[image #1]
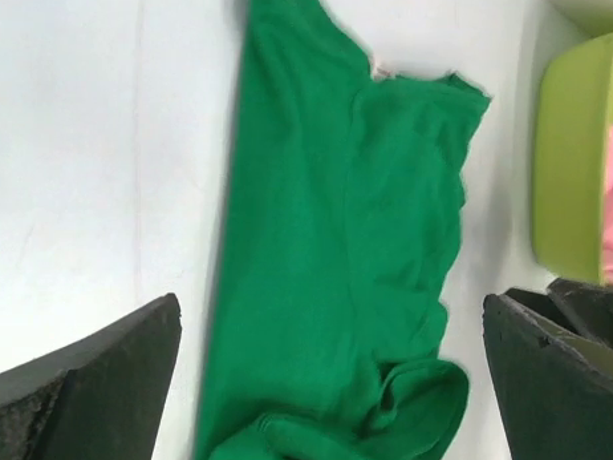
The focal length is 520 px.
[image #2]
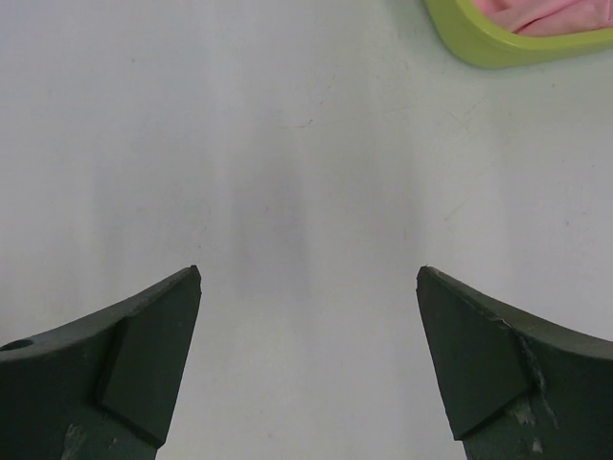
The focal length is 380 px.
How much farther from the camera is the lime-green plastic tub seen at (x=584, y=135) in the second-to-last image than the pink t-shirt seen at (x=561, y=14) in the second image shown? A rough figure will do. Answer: 22 cm
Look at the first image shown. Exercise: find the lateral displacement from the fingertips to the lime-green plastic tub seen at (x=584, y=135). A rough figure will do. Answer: right by 23 cm
